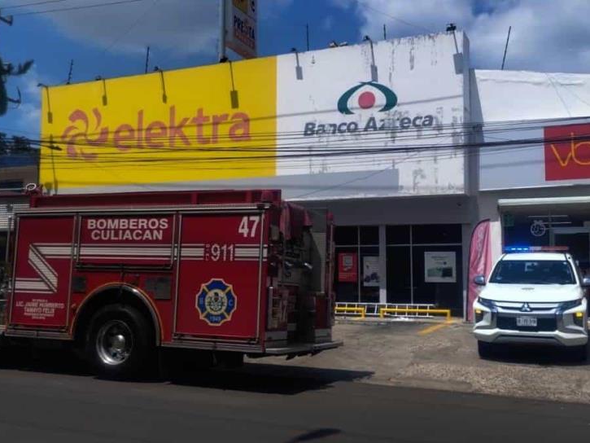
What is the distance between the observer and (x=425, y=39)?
21217 mm

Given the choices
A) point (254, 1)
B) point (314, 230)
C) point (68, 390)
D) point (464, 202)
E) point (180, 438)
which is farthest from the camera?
point (254, 1)

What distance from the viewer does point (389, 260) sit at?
2245 centimetres

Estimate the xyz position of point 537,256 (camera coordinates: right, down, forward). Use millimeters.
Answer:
(4878, 696, 15172)

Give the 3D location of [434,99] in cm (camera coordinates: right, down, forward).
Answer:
(390, -339, 2095)

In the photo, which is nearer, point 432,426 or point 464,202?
point 432,426

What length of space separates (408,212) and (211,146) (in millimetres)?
6636

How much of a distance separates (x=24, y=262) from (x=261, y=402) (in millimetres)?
4868

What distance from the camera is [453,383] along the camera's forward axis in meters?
12.3

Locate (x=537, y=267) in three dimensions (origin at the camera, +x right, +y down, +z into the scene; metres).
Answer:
(4.82, 0.91, 15.00)

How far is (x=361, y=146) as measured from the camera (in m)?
21.8

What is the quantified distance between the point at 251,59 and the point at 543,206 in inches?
397

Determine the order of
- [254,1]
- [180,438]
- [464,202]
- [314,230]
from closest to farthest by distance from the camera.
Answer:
[180,438] → [314,230] → [464,202] → [254,1]

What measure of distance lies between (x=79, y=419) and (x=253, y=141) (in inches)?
619

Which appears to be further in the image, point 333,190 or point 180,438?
point 333,190

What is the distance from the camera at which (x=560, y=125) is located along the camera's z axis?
19.8 metres

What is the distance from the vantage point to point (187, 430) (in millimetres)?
7792

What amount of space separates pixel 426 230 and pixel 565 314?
8.63 metres

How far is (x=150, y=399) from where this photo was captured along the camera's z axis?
9722 mm

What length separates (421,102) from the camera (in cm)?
2115

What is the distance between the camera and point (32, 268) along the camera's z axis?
39.4ft

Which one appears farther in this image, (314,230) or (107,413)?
(314,230)

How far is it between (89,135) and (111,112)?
115 centimetres
